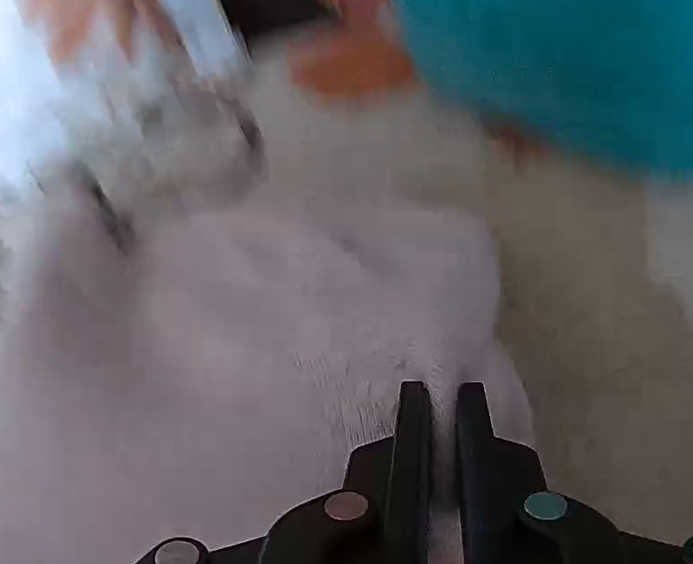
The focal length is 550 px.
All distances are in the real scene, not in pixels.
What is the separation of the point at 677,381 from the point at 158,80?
358 millimetres

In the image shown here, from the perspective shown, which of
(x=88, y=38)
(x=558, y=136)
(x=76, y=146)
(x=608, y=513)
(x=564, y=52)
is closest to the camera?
(x=608, y=513)

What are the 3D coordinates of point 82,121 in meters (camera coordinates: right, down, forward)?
(-0.196, -0.112, 0.353)

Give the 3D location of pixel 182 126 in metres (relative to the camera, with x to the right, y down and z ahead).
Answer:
(-0.111, -0.100, 0.340)

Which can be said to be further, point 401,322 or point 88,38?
point 88,38

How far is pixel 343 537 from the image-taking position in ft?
0.244

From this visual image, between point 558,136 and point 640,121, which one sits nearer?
point 640,121

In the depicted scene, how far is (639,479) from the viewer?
151 mm

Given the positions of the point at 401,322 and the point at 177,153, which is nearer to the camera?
the point at 401,322

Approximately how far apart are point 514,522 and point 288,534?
0.035 meters

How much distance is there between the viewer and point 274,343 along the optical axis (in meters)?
0.175

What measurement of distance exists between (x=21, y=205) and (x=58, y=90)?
3.81 inches

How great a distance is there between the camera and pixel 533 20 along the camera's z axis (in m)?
0.175

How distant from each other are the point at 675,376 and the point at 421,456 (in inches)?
4.82

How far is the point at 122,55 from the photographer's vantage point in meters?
0.329

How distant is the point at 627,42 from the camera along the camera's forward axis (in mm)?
160

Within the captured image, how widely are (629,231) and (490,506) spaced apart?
0.158m

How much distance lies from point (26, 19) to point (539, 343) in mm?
373

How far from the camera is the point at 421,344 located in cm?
15.4

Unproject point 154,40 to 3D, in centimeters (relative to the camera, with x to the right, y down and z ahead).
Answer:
(-13.8, -16.2, 33.5)

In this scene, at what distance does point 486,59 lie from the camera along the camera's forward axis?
0.207m

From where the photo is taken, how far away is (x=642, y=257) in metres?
0.190

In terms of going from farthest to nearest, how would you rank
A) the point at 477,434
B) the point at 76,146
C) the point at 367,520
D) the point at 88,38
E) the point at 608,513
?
the point at 76,146
the point at 88,38
the point at 608,513
the point at 477,434
the point at 367,520
